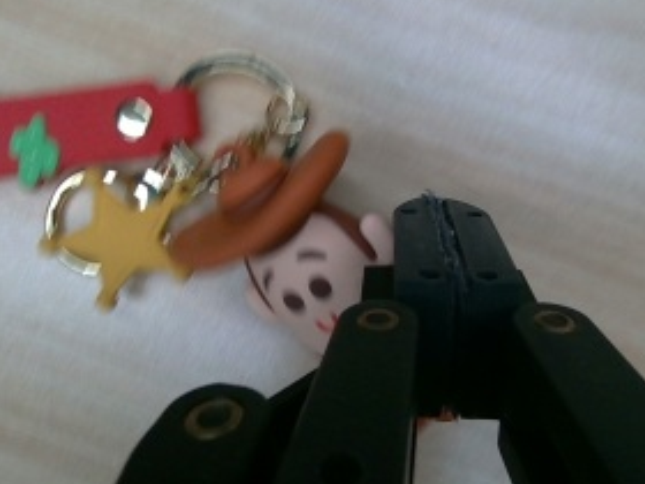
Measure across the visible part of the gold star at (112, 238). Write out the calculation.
Real size ≈ 2.7 cm
Edges: (44, 238), (162, 238)
Apparent size = 162 − 44 = 118 px
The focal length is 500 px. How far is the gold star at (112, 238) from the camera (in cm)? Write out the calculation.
Distance = focal length × real size ÷ apparent size = 500 × 2.7 ÷ 118 = 11.4 cm
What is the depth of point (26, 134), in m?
0.104
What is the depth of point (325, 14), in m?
0.115
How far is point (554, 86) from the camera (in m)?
0.121
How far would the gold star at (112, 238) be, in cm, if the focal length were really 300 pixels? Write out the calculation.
Distance = focal length × real size ÷ apparent size = 300 × 2.7 ÷ 118 = 6.9 cm
